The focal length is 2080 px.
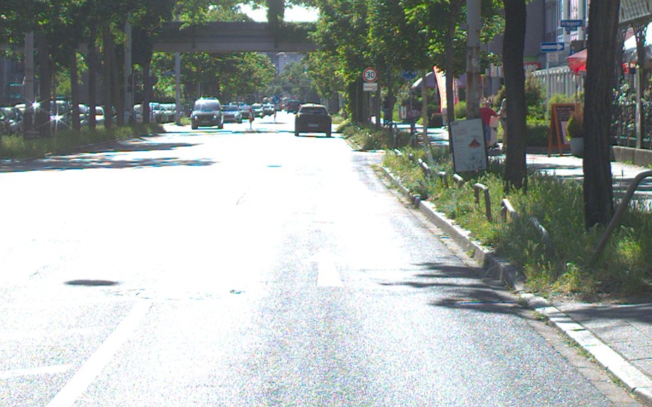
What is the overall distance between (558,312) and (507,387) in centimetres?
463

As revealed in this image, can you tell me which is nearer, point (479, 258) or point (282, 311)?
point (282, 311)

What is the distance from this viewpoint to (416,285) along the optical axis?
1872 centimetres

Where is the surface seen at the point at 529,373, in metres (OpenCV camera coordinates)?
(1.20, 0.99, 12.28)

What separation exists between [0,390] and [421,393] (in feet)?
7.55

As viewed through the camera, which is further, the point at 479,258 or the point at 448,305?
the point at 479,258

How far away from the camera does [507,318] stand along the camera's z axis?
616 inches

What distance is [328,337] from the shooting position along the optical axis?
46.6ft

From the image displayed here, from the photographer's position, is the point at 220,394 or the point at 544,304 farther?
the point at 544,304

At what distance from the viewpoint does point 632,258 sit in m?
17.6

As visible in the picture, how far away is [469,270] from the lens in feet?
67.6

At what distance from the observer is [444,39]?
1946 inches

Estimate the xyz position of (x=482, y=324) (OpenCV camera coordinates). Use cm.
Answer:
(115, 88, 1535)

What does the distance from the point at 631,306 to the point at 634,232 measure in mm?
3600

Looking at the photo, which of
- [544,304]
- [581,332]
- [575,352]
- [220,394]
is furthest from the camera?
[544,304]

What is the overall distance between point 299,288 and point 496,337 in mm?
4109

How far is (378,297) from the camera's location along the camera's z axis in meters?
17.4

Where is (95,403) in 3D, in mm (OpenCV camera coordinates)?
(-1200, 1030, 10839)

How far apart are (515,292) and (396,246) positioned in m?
6.10

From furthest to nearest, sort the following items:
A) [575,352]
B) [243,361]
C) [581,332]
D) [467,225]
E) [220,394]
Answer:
[467,225] > [581,332] > [575,352] > [243,361] > [220,394]

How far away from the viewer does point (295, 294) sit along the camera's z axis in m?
17.6

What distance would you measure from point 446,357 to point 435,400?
2.15 metres

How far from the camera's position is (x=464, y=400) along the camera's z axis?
36.9 feet
